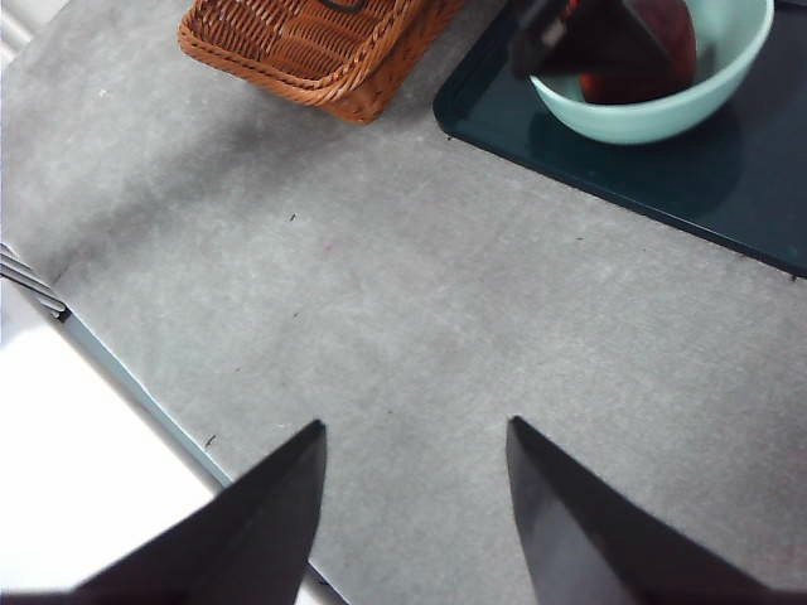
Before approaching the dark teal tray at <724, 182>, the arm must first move 16.2 cm right and 2.2 cm up.
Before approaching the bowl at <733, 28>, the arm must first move 16.7 cm right and 9.8 cm up.
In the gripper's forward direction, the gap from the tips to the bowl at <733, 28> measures 22.6 cm.
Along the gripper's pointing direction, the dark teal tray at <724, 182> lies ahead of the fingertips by 19.7 cm.
